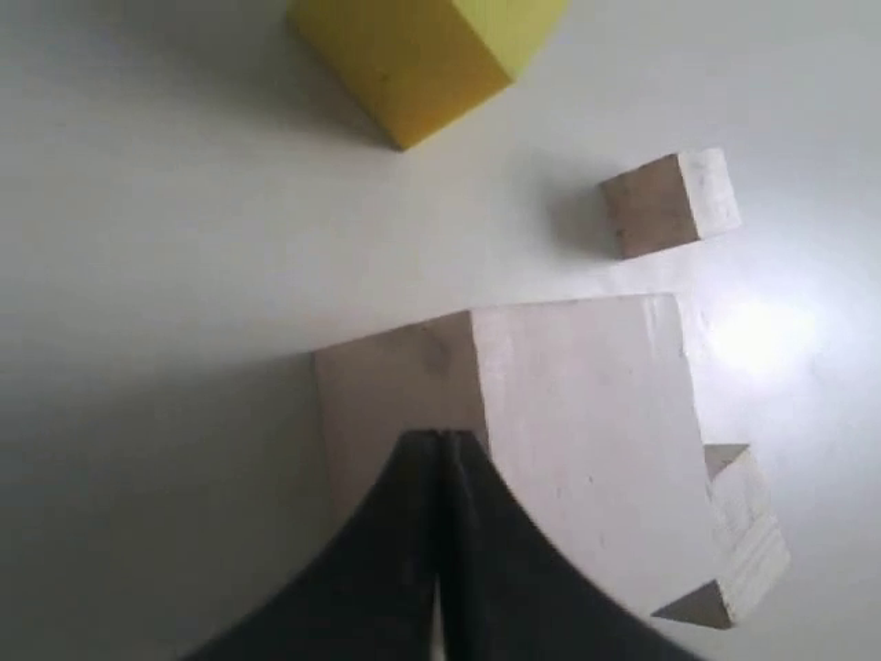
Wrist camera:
how big is the smallest pale cube located at [671, 203] lengthwise
Measure in metres.
Answer: around 0.053 meters
Judging by the image, how wide do you think the smallest pale cube located at [671, 203] is in metres?
Answer: I'd say 0.037 meters.
which one closer to camera, the largest pale wood cube located at [573, 391] or the yellow cube located at [420, 61]?
Answer: Looks like the largest pale wood cube.
